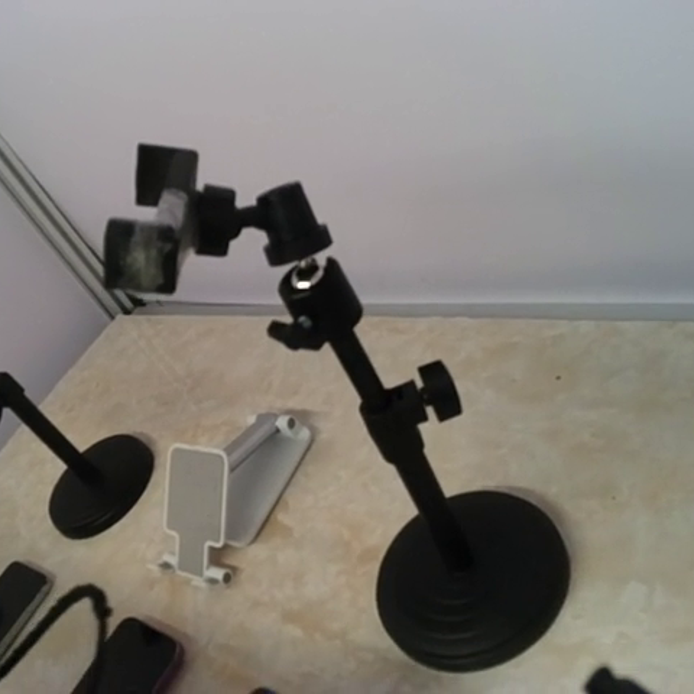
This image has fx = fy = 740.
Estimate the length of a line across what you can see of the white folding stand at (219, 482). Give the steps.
True size ≈ 14.0 cm
Edges: (167, 568), (261, 414)
Apparent size = √((261 − 167)² + (568 − 414)²) = 180 px
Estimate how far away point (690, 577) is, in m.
0.331
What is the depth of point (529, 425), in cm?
46.4
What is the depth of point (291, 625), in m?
0.449
